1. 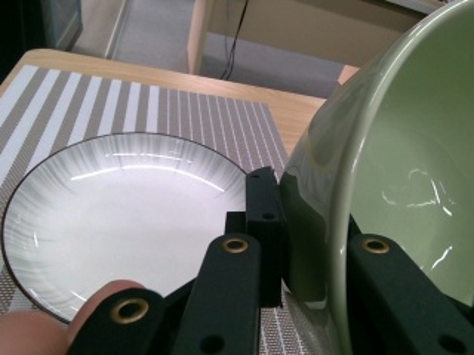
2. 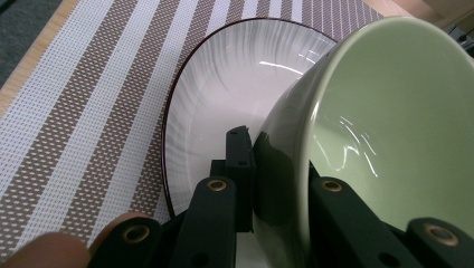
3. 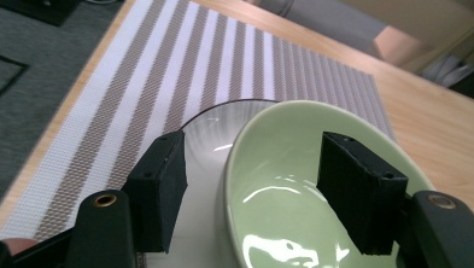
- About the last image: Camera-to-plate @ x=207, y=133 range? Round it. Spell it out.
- Seventeen centimetres
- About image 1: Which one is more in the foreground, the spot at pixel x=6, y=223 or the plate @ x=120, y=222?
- The spot at pixel x=6, y=223
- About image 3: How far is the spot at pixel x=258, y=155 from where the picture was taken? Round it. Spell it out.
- Fifteen centimetres
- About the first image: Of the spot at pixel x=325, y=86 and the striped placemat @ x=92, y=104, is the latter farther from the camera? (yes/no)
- No
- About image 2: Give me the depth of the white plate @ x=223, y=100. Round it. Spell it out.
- Fourteen centimetres
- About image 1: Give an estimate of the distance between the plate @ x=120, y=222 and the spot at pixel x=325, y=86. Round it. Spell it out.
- Two hundred twenty-three centimetres
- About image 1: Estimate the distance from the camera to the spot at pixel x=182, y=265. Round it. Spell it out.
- Twenty-four centimetres
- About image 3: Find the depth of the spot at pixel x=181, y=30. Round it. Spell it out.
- Twenty-five centimetres
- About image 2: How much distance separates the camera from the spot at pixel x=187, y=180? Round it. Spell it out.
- Eleven centimetres
